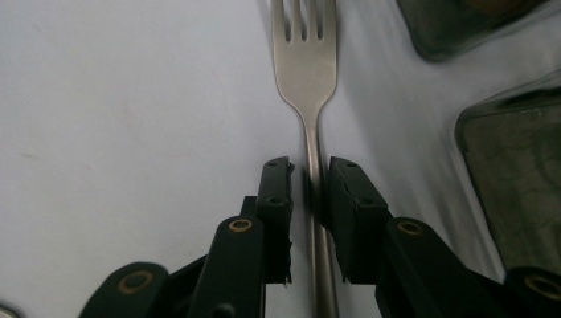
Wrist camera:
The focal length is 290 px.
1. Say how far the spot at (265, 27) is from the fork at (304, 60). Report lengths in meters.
The 3D distance between the spot at (265, 27) and the fork at (304, 60) comes to 0.019 m.
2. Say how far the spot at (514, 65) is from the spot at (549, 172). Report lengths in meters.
The 3D distance between the spot at (514, 65) and the spot at (549, 172) comes to 0.057 m.
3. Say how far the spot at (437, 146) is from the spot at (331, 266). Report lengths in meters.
The 3D distance between the spot at (437, 146) and the spot at (331, 266) comes to 0.061 m.
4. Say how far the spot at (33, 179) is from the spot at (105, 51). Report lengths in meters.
The 3D distance between the spot at (33, 179) and the spot at (105, 51) comes to 0.055 m.
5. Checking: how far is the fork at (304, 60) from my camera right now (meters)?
In camera coordinates, the fork at (304, 60) has a depth of 0.107 m.
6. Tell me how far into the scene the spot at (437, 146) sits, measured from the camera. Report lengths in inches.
The depth of the spot at (437, 146) is 4.3 in.
